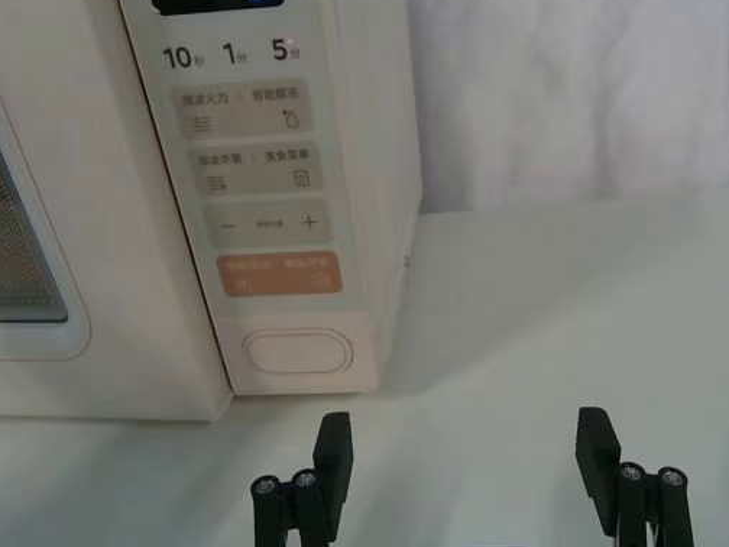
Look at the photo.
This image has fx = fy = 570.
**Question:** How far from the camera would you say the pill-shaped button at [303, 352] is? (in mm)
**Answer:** 290

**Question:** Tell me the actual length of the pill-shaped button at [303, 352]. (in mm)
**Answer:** 54

